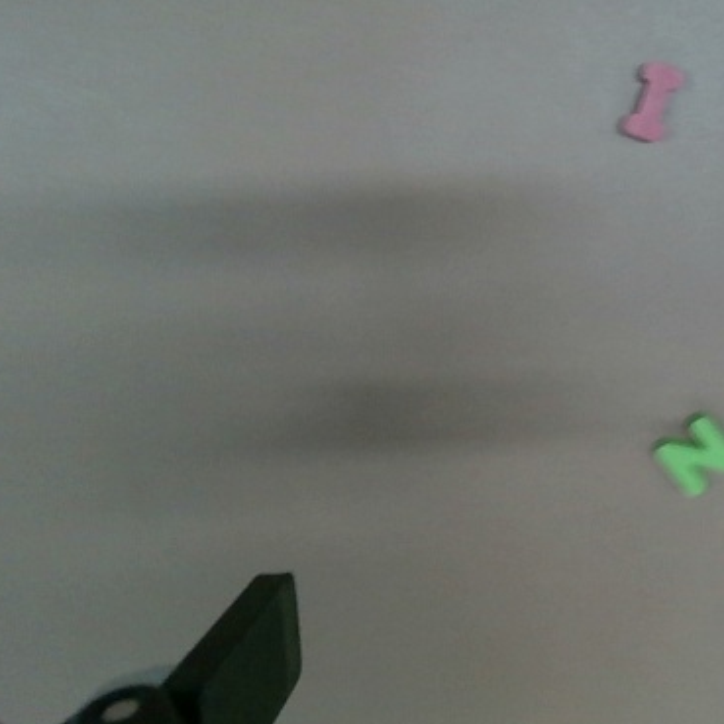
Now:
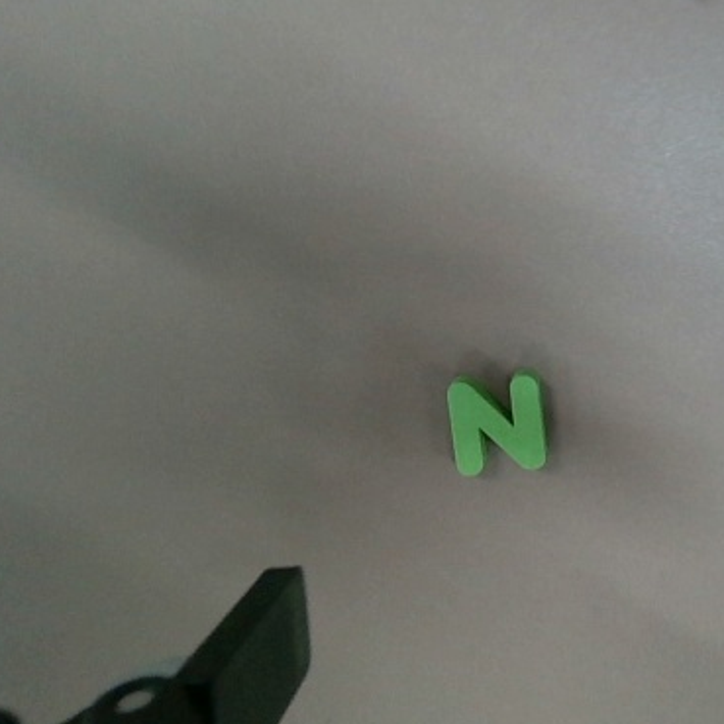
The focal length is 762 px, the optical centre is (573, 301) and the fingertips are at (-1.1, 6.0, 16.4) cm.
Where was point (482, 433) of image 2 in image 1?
[695, 465]
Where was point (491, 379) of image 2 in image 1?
[675, 431]
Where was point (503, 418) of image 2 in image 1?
[698, 449]
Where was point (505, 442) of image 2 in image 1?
[710, 462]
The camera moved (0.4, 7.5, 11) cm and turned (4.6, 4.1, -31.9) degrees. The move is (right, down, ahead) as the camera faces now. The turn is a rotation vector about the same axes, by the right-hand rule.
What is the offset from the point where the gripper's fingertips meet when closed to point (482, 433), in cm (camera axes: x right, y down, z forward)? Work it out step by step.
Match in image 1: (695, 465)
Lens distortion: small
Without the rotation = (695, 465) rotated by (-4.6, -4.1, 31.9) degrees = (521, 552)
Shift in y = 552 - 433 = 119 px
Pixels from centre = 552 - 301 = 251 px
Depth = (focal length · move down - pixels from centre · move ahead) / shift = (762 · 7.5 - 251 · 11) / 119 = (5715 - 2761) / 119 = 2954 / 119 = 24.8 cm
Right of the camera = (x - centre x) · depth / focal length = (482 - 573) · 24.8 / 762 = -3.0 cm
Down from the camera = (y - centre y) · depth / focal length = (433 - 301) · 24.8 / 762 = 4.3 cm
Offset = (right, down, depth) - fingertips = (-3.0, 4.3, 24.8) - (-1.1, 6.0, 16.4) = (-1.9, -1.7, 8.4) cm
Would closing now pinch that exact spot? no
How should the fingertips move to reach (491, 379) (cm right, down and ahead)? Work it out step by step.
Match in image 1: (675, 431)
Lens distortion: small
Without the rotation = (675, 431) rotated by (-4.6, -4.1, 31.9) degrees = (522, 512)
Shift in y = 512 - 379 = 133 px
Pixels from centre = 512 - 301 = 211 px
Depth = (focal length · move down - pixels from centre · move ahead) / shift = (762 · 7.5 - 211 · 11) / 133 = (5715 - 2321) / 133 = 3394 / 133 = 25.5 cm
Right of the camera = (x - centre x) · depth / focal length = (491 - 573) · 25.5 / 762 = -2.7 cm
Down from the camera = (y - centre y) · depth / focal length = (379 - 301) · 25.5 / 762 = 2.6 cm
Offset = (right, down, depth) - fingertips = (-2.7, 2.6, 25.5) - (-1.1, 6.0, 16.4) = (-1.6, -3.4, 9.1) cm
Would closing now pinch that exact spot? no
